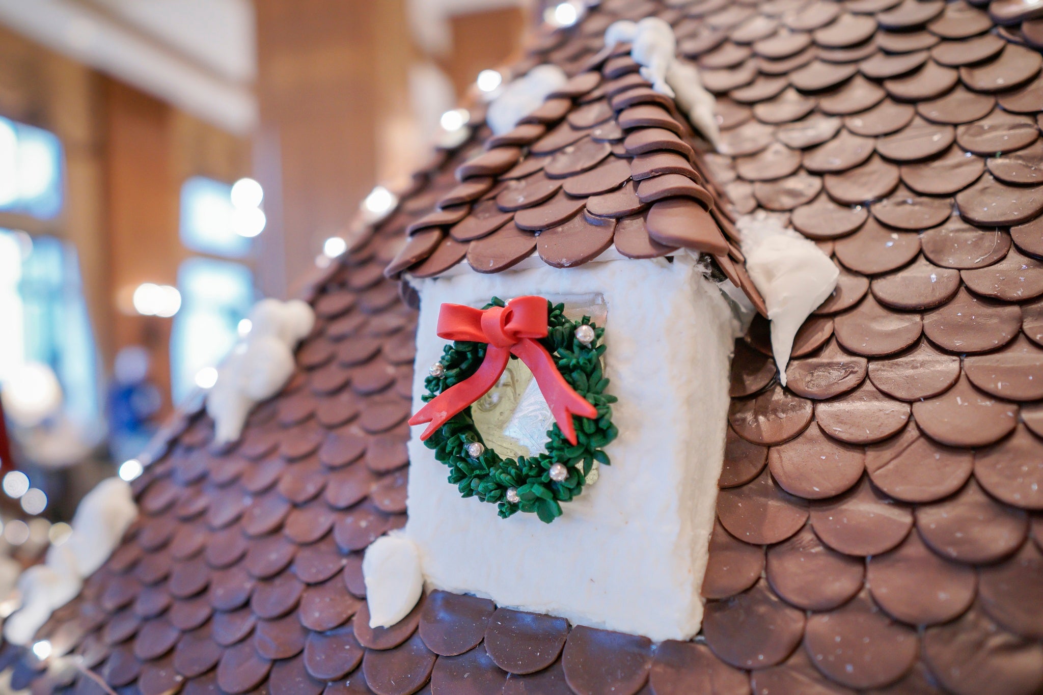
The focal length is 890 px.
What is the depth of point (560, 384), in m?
0.471
